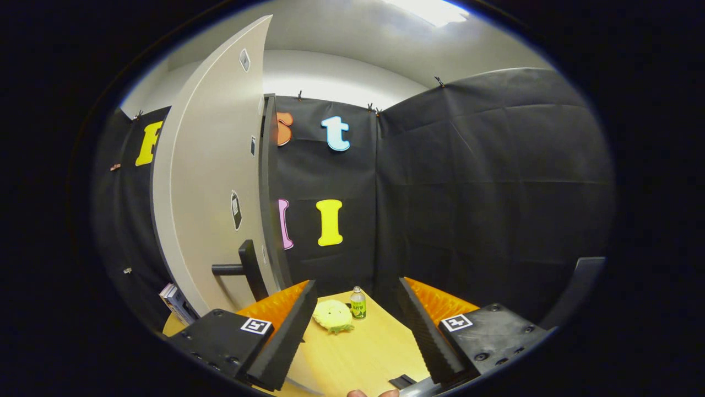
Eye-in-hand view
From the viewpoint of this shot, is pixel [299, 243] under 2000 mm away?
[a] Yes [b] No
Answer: a
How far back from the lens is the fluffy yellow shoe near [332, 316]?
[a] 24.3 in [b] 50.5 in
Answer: a
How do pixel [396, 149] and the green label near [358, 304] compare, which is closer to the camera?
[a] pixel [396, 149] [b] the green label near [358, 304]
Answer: b
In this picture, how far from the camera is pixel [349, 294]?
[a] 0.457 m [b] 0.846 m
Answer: b
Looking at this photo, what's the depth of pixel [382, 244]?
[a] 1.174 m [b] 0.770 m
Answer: a
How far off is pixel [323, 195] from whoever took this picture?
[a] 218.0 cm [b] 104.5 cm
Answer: b
